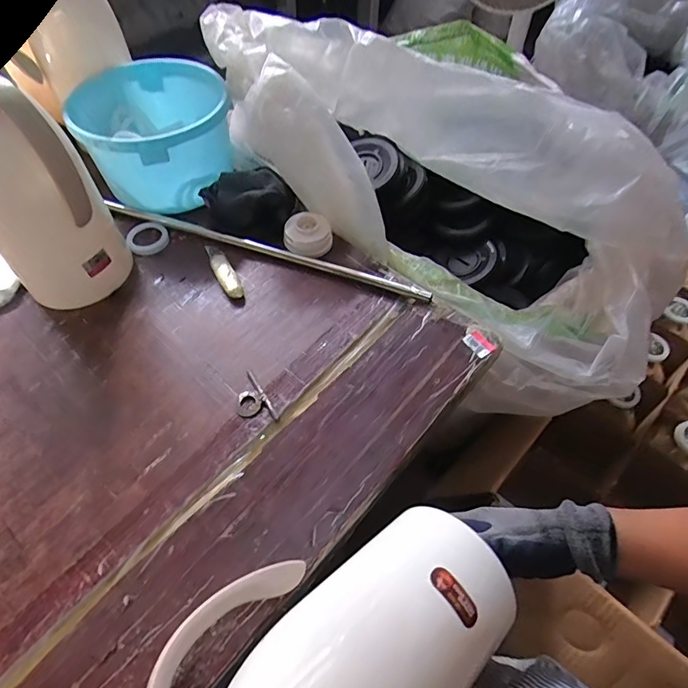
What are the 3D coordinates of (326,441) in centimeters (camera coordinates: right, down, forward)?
(-1.9, 10.7, 50.0)

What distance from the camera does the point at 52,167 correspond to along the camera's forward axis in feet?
1.435

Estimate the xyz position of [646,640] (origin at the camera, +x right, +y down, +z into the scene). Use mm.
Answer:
(376, 368, 569)

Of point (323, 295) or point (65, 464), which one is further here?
point (323, 295)

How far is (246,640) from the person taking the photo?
0.398 m

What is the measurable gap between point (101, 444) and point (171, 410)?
7.7cm

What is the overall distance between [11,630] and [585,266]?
0.870m

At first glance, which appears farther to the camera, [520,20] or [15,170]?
[520,20]

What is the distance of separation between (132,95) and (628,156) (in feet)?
2.692

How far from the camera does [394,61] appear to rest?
2.173ft

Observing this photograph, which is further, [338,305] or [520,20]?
[520,20]

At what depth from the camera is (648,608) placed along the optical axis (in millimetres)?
593

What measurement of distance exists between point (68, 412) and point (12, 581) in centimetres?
17.0

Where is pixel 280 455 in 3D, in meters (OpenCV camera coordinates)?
(-0.067, 0.118, 0.485)

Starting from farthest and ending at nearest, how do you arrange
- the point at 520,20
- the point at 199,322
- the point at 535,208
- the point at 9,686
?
the point at 520,20 → the point at 535,208 → the point at 199,322 → the point at 9,686

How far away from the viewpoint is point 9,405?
52.1 centimetres

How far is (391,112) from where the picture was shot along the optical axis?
736 millimetres

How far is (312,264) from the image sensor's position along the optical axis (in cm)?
64.7

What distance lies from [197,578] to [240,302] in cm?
33.3

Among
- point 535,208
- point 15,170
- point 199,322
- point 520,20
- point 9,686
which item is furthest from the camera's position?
point 520,20

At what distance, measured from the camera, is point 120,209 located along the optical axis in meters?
0.699

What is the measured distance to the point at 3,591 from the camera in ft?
1.357

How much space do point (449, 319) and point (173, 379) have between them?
0.359m
